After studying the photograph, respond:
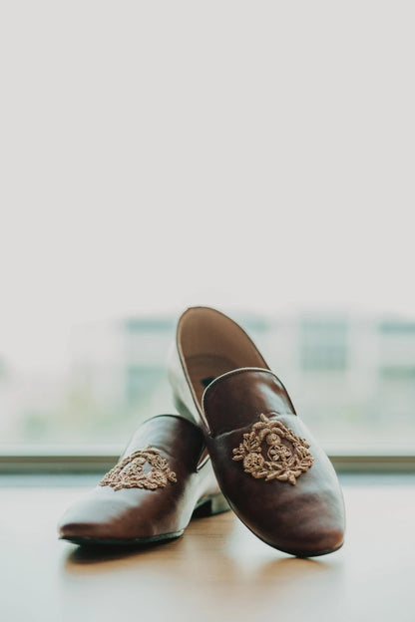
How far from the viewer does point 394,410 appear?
121cm

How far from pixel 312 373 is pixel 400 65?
60 centimetres

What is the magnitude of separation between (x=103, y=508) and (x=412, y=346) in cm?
76

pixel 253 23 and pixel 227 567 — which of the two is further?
pixel 253 23

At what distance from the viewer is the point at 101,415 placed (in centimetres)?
121

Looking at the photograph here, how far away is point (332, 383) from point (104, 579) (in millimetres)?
709

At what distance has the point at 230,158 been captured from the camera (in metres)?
1.18

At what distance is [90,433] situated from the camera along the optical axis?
1193 mm

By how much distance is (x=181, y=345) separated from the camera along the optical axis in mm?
919

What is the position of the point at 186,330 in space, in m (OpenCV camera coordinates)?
(-0.03, 0.03, 0.93)

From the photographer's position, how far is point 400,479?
3.53 ft

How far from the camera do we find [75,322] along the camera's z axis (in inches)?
47.3

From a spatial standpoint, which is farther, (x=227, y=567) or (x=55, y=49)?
(x=55, y=49)

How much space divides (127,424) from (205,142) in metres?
0.55

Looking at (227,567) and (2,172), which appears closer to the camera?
(227,567)

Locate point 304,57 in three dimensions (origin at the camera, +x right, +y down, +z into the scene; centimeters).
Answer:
(18, -47, 118)

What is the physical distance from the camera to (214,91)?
3.86ft

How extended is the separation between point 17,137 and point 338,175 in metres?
0.60

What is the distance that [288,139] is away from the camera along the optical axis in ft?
3.88

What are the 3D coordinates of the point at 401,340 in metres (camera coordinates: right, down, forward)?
(0.37, 0.06, 1.21)

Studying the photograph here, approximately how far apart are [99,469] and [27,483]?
132mm
